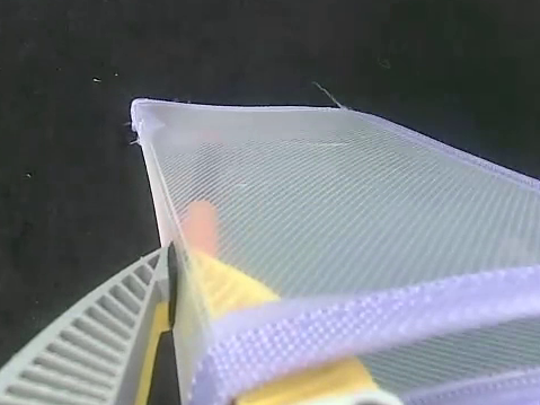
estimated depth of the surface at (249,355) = 9.3 cm
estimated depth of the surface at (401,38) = 30.2 cm
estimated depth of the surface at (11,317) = 26.7 cm
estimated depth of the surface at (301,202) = 23.4 cm
